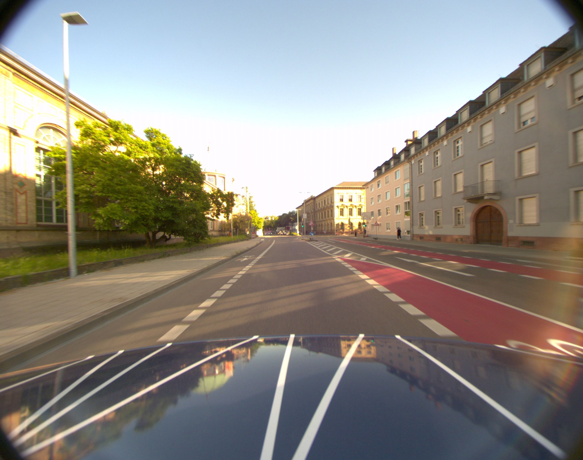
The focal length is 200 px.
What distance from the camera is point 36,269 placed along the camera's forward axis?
6.40 meters

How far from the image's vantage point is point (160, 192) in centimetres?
1284

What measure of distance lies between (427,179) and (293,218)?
54299 millimetres

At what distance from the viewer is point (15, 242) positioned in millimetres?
9839

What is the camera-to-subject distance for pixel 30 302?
4794 mm

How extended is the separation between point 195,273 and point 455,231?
78.4 feet

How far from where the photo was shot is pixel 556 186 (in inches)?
498

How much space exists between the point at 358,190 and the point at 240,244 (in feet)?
181

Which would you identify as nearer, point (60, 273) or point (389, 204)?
point (60, 273)

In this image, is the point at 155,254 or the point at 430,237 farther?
the point at 430,237

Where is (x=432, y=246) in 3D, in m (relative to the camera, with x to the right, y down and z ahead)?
(13.32, 1.34, 19.44)

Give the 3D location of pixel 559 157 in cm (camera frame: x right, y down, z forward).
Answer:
(1627, -454, 1247)

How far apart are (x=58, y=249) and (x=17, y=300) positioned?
30.2 ft

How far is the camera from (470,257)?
11.6m

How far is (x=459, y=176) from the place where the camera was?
20254 millimetres

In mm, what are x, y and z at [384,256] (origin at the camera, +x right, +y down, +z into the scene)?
(5229, 1408, 11697)

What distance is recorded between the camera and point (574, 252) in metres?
9.81

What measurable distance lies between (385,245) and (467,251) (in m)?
6.39

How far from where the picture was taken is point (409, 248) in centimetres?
1817

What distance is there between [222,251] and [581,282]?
18017 mm

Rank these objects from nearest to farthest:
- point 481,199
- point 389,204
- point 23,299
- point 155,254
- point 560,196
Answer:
point 23,299
point 155,254
point 560,196
point 481,199
point 389,204

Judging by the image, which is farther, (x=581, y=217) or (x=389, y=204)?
(x=389, y=204)

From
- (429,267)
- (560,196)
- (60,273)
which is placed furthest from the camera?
(560,196)
